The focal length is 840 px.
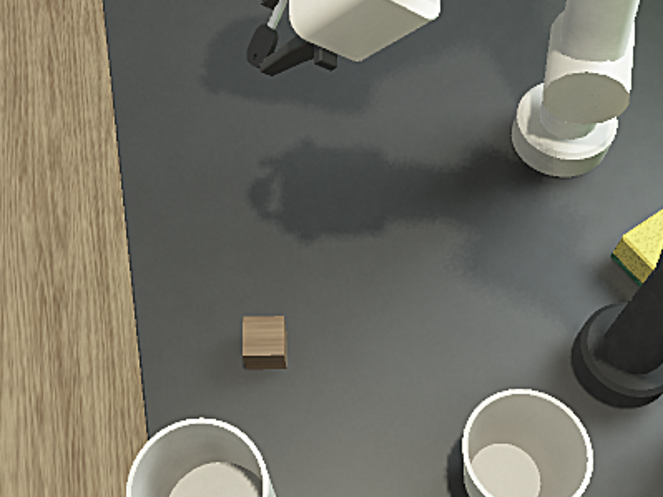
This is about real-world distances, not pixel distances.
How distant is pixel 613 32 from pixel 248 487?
416 millimetres

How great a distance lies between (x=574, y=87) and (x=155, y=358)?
15.10 inches

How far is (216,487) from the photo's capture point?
0.614 metres

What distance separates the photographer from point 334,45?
45.5 cm

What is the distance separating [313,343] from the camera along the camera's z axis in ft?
2.197

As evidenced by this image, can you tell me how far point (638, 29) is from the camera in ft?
2.664

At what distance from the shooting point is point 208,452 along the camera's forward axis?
1.955 ft

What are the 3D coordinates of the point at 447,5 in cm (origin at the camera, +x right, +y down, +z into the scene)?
(11.2, -23.7, 82.9)

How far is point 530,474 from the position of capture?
61.9 cm

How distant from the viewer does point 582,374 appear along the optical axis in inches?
25.27

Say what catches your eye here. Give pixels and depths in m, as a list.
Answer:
- cup (525, 456): 0.625 m
- key (265, 37): 0.510 m
- cube (265, 343): 0.636 m

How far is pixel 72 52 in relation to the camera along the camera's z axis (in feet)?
6.128

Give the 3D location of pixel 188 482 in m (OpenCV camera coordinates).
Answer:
(-0.106, 0.173, 0.616)
